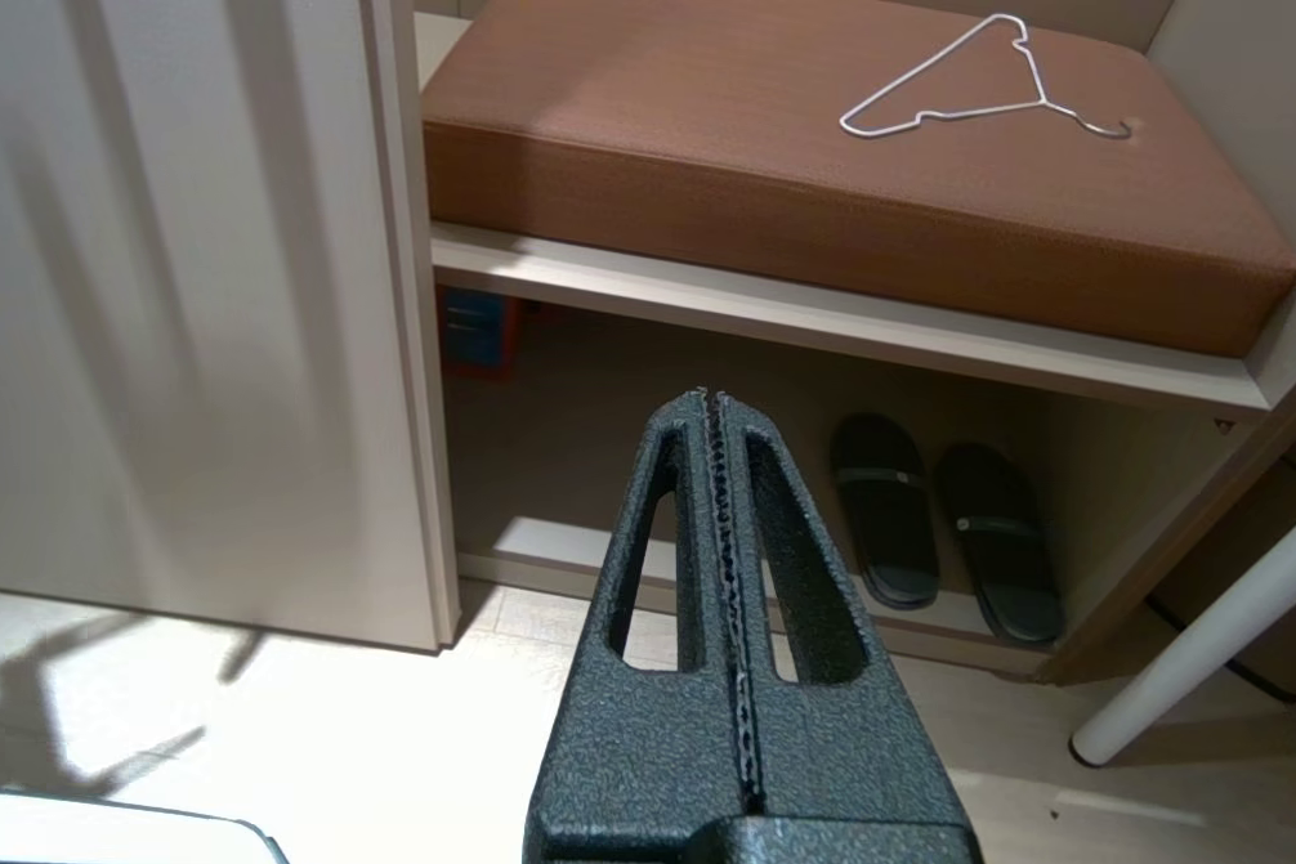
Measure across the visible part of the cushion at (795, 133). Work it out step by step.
True size ≈ 65.6 cm
Edges: (437, 71), (1268, 216)
Apparent size = √((1268 − 437)² + (216 − 71)²) = 844 px
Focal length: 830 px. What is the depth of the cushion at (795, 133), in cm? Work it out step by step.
Depth = focal length × true size / apparent size = 830 × 65.6 / 844 = 64.5 cm
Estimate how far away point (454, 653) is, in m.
0.881
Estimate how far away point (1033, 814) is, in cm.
82.3
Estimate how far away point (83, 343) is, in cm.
60.8
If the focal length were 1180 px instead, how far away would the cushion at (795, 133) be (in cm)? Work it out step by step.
Depth = focal length × true size / apparent size = 1180 × 65.6 / 844 = 91.7 cm
